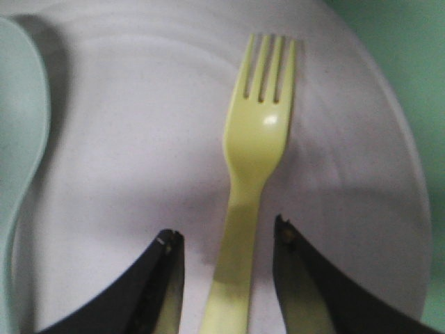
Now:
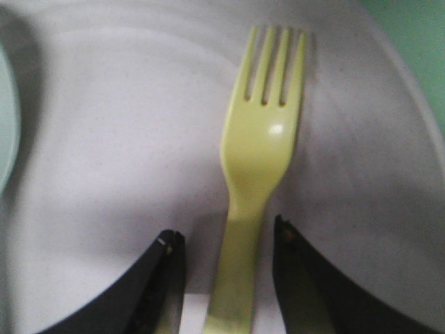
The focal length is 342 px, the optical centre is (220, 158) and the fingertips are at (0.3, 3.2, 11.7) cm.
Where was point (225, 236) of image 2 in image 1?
[226, 220]
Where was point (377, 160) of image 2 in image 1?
[359, 151]
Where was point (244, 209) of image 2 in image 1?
[243, 194]
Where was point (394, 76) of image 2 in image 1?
[369, 76]
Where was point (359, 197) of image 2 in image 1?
[345, 185]
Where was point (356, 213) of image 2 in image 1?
[342, 198]
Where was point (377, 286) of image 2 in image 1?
[360, 261]
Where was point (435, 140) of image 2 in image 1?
[405, 134]
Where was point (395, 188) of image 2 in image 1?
[376, 177]
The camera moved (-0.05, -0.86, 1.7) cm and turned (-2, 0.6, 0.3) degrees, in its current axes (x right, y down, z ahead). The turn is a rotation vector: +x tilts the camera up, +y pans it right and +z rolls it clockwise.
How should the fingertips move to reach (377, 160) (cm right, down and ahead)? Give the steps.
Same point in image 1: (359, 151)
Lens distortion: small
Corrected for the turn = (359, 151) rotated by (2, -0.6, -0.3) degrees = (355, 138)
Shift in x = 355 - 377 = -22 px
Pixels from centre = 355 - 220 = 135 px
Depth = (focal length * move right - pixels from centre * move ahead) / shift = (342 * (-0.05) - 135 * 1.7) / (-22) = (-17.1 - 229.5) / (-22) = -246.6 / (-22) = 11.2 cm
Right of the camera = (x - centre x) * depth / focal length = (377 - 220) * 11.2 / 342 = 5.1 cm
Down from the camera = (y - centre y) * depth / focal length = (160 - 158) * 11.2 / 342 = 0.1 cm
From the fingertips = (right, down, depth) - fingertips = (5.1, 0.1, 11.2) - (0.3, 3.2, 11.7) = (4.8, -3.1, -0.5) cm
If I closed now, would that point be between the fingertips? no
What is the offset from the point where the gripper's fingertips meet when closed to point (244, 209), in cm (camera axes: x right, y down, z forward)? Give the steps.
Same point in image 1: (243, 194)
Lens distortion: small
Corrected for the turn = (243, 194) rotated by (2, -0.6, -0.3) degrees = (239, 182)
Shift in y = 182 - 209 = -27 px
Pixels from centre = 182 - 158 = 24 px
Depth = (focal length * move down - pixels from centre * move ahead) / shift = (342 * (-0.86) - 24 * 1.7) / (-27) = (-294.12 - 40.8) / (-27) = -334.92 / (-27) = 12.4 cm
Right of the camera = (x - centre x) * depth / focal length = (244 - 220) * 12.4 / 342 = 0.9 cm
Down from the camera = (y - centre y) * depth / focal length = (209 - 158) * 12.4 / 342 = 1.8 cm
From the fingertips = (right, down, depth) - fingertips = (0.9, 1.8, 12.4) - (0.3, 3.2, 11.7) = (0.6, -1.4, 0.7) cm
If I closed now, would that point be between the fingertips? maybe
